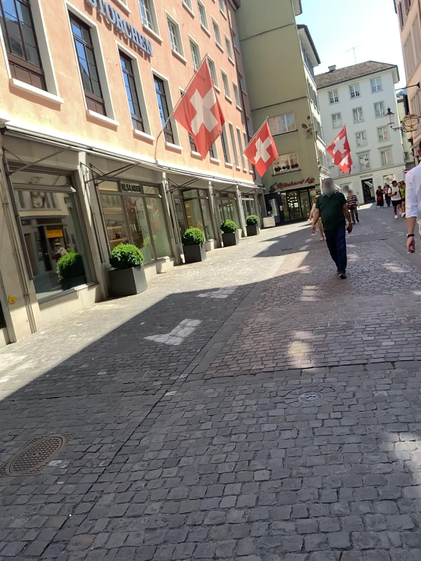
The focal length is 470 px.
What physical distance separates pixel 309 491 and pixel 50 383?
3.15m

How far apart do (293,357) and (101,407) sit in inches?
66.9

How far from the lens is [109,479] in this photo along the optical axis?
2668 mm

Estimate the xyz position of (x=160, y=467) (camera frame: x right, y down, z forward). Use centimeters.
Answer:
(-29, 108, 270)

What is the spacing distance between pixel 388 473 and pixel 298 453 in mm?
483

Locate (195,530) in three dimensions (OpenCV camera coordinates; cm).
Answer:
(-7, 112, 208)

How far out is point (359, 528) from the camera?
189 centimetres

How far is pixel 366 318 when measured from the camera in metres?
4.86

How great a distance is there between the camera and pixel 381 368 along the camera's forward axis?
3518 mm

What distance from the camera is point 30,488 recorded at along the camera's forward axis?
2744 mm

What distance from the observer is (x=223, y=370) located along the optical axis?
417cm

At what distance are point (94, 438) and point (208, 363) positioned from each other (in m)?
1.46

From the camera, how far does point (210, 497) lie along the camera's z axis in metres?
2.30

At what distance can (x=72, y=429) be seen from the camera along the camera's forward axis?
345 cm

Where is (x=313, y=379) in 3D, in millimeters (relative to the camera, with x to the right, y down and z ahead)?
(777, 763, 3566)

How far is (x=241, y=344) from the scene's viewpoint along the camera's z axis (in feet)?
16.0
